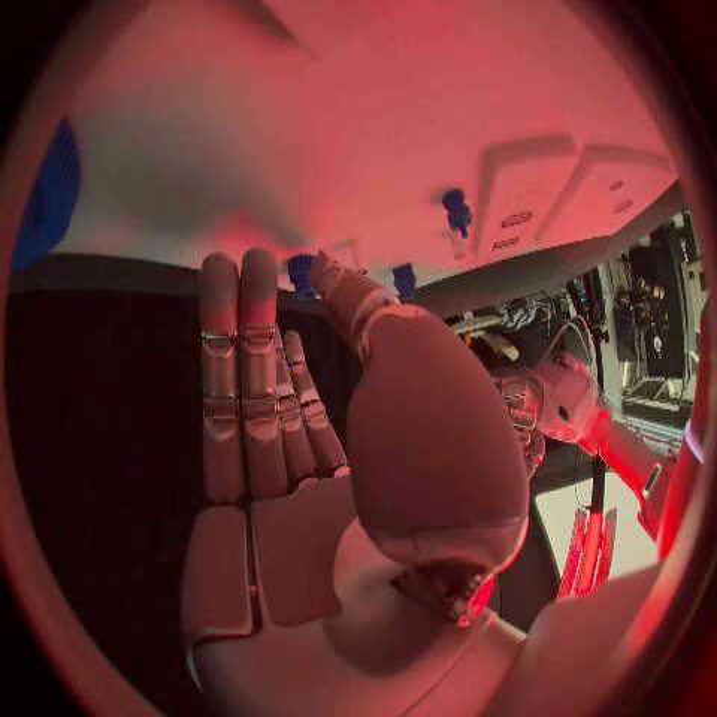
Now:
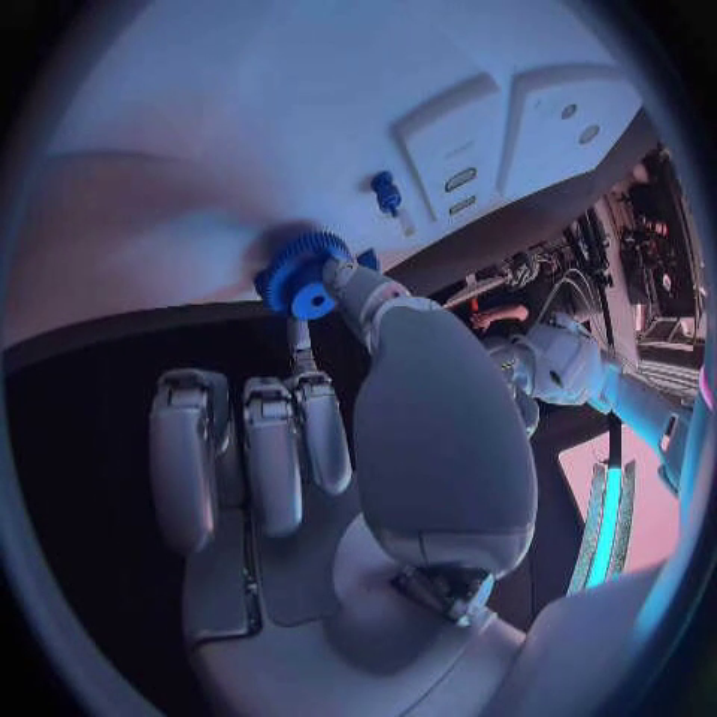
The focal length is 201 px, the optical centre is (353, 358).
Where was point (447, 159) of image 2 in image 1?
[516, 198]
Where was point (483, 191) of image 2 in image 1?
[526, 235]
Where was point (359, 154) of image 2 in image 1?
[452, 164]
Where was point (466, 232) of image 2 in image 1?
[492, 269]
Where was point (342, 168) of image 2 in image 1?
[432, 171]
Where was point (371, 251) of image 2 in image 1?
[408, 266]
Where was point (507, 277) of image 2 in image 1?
[503, 317]
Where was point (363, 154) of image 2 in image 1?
[455, 166]
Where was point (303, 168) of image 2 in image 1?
[402, 153]
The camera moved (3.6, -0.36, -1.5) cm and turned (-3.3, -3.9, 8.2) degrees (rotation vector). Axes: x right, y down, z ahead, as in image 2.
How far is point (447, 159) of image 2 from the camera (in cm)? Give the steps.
Same point in image 1: (516, 198)
Lens distortion: too large to triangulate
Estimated depth ≈ 8.3 cm
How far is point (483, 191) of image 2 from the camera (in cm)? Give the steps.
Same point in image 1: (526, 235)
Lens distortion: too large to triangulate
Estimated depth ≈ 12.2 cm
